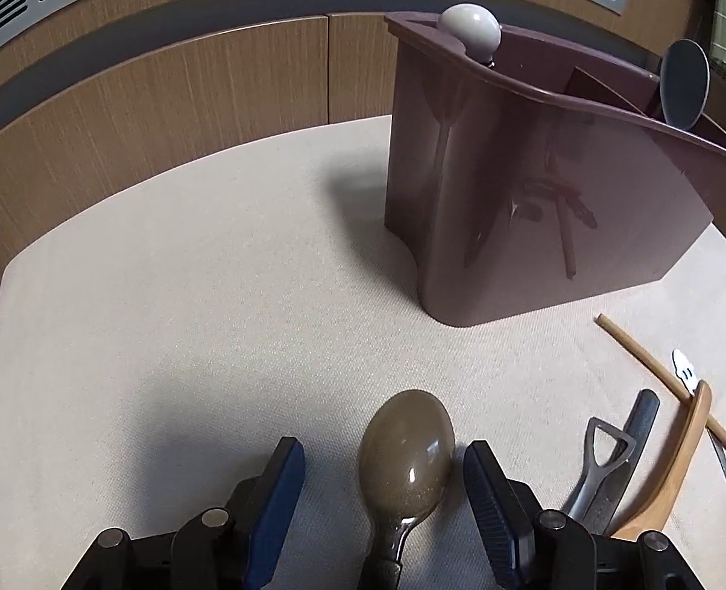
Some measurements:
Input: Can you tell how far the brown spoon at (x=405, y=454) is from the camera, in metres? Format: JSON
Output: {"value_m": 0.111}
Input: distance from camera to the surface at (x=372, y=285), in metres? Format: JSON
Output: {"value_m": 0.164}
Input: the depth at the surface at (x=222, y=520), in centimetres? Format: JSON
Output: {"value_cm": 6.7}
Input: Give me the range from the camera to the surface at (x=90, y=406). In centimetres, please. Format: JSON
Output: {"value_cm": 12.3}
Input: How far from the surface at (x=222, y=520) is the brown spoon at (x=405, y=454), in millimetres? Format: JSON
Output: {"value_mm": 64}
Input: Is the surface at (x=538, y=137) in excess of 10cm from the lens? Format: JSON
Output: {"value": false}
